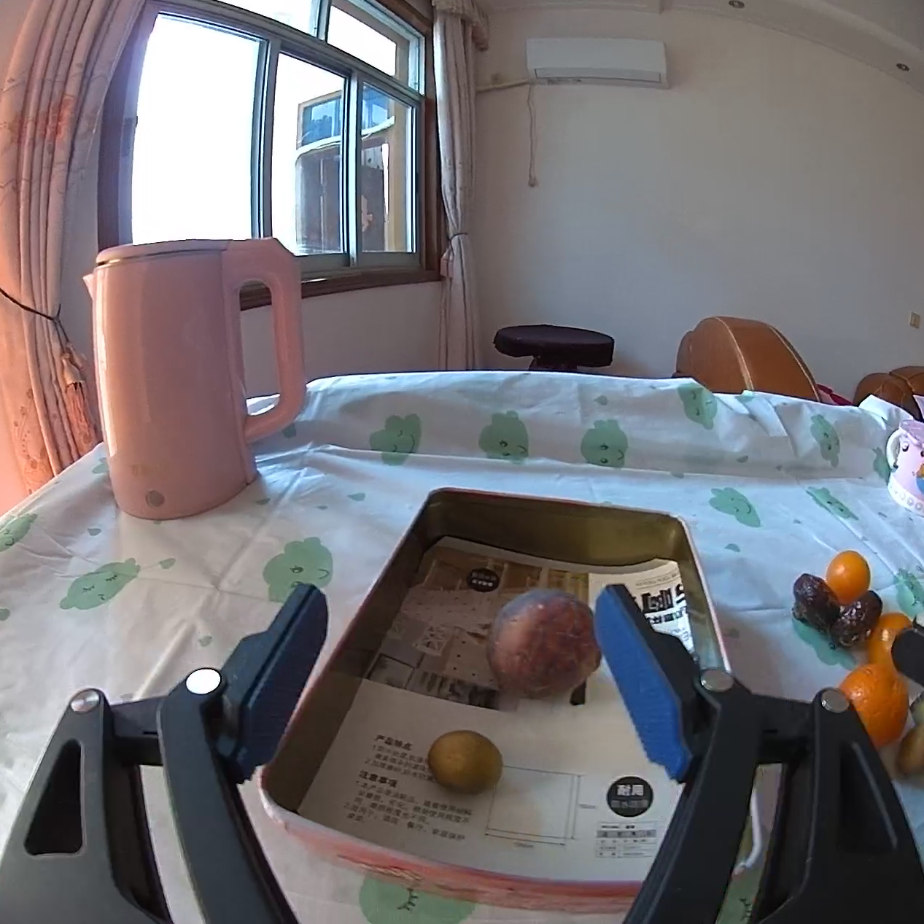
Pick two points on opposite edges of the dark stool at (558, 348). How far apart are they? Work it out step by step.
True span: about 57.6 cm
Endpoints: (494, 345), (614, 351)
Span in pixels = sqrt((614 - 494)^2 + (351 - 345)^2) = 120 px
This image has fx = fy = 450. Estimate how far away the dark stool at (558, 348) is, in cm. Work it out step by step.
Distance = focal length * true span / span in pixels = 450 * 57.6 / 120 = 216.0 cm
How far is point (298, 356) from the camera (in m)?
0.339
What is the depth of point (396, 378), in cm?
44.2
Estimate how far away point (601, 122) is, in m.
1.823
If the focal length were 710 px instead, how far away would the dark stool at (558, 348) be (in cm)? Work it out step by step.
Distance = focal length * true span / span in pixels = 710 * 57.6 / 120 = 340.8 cm
